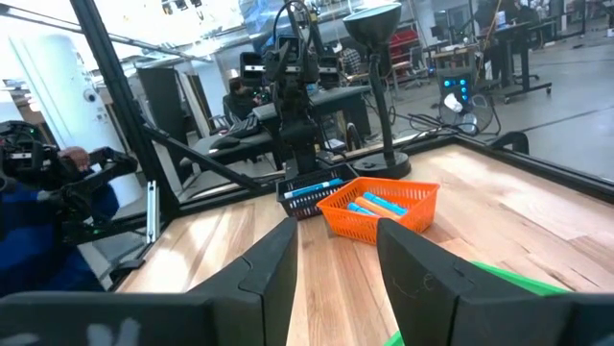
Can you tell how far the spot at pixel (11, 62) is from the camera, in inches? 122.0 in
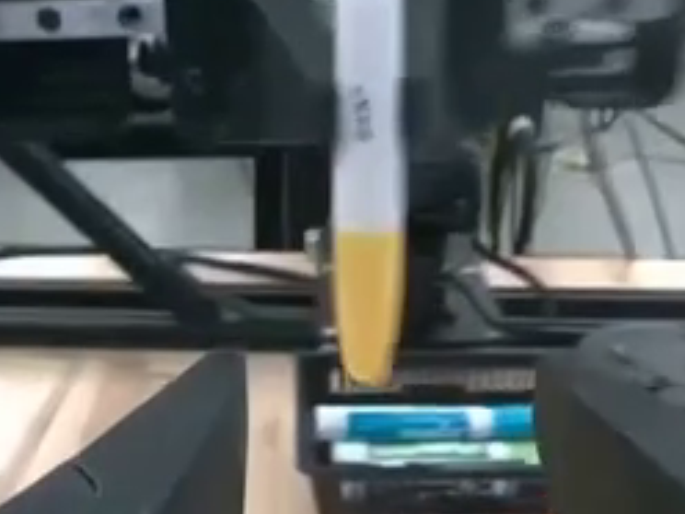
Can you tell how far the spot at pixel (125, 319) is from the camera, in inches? 24.0 in
